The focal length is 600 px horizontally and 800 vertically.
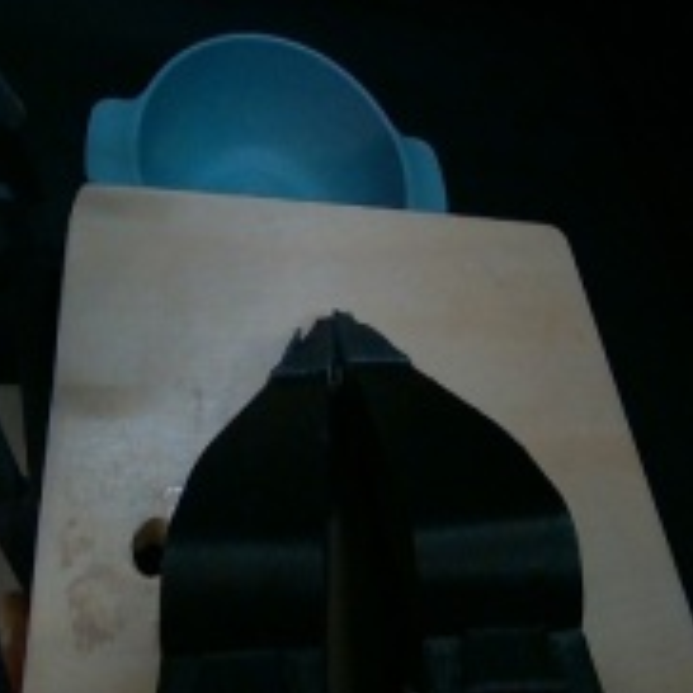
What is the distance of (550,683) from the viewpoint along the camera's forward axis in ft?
0.236

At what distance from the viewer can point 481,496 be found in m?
0.080

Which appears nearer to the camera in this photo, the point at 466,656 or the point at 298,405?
the point at 466,656

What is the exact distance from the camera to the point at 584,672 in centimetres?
7.3

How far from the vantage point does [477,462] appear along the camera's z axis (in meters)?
0.086

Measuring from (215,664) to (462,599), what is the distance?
0.030 meters

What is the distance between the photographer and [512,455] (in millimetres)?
87

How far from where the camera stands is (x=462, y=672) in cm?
7.3

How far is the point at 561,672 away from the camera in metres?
0.073

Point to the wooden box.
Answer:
(504,295)

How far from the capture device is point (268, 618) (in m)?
0.072

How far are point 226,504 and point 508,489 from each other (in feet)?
0.121

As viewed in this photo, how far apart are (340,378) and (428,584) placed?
53 millimetres

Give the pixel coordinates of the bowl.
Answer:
(257, 119)

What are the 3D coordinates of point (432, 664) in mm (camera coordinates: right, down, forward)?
(10, 28, 74)

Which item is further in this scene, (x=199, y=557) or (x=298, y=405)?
(x=298, y=405)

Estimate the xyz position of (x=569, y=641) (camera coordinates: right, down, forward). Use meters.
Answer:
(0.027, 0.026, 0.075)
